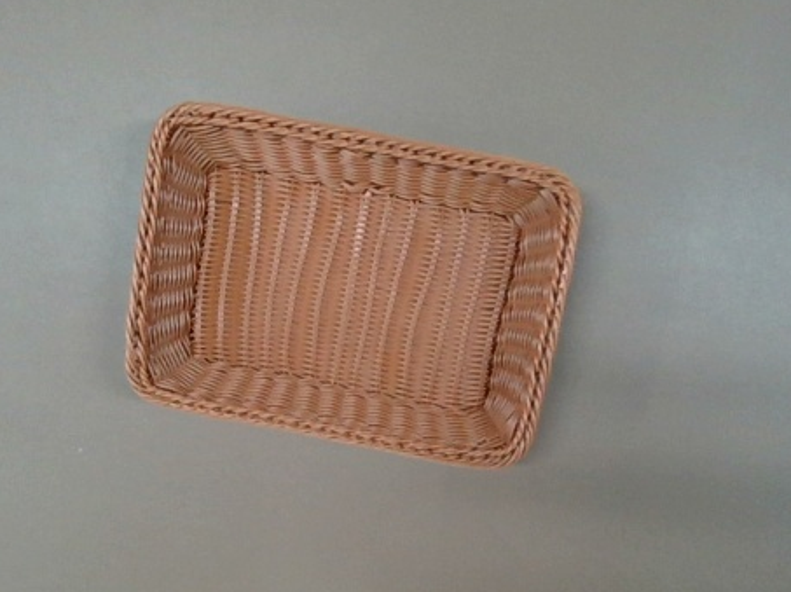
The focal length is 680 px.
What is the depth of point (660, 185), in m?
0.58
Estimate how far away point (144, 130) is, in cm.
59.0
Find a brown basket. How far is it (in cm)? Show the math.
Position in the image: (344, 285)
Endpoints: (138, 245), (558, 325)
Span in the image = sqrt((558 - 138)^2 + (325 - 245)^2) = 428 px
True span ≈ 34.5 cm
Depth = focal length * true span / span in the image = 680 * 34.5 / 428 = 54.8 cm
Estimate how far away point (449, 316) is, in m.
0.60
